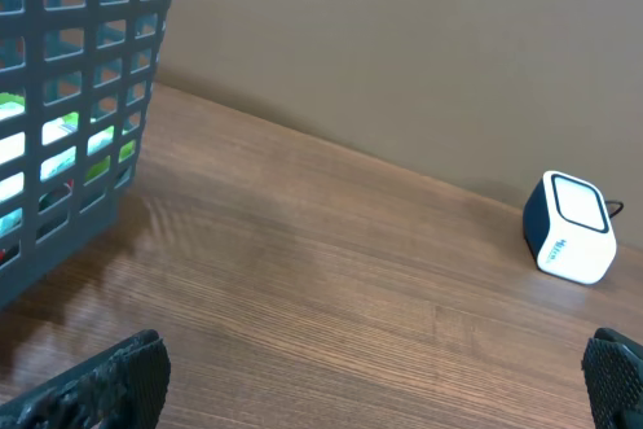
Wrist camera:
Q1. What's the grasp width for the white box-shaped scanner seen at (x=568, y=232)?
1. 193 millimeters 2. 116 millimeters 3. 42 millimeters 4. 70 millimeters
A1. 2

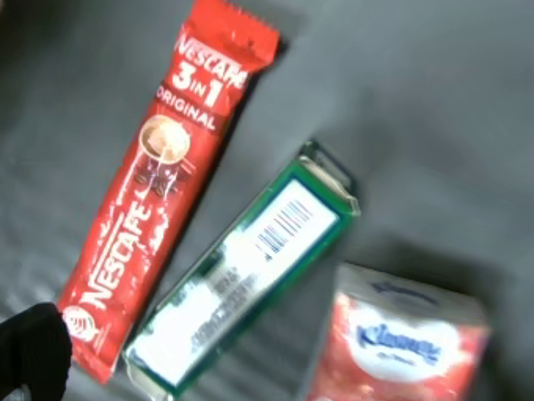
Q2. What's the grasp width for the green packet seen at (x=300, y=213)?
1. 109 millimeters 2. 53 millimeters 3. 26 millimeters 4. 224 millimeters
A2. 3

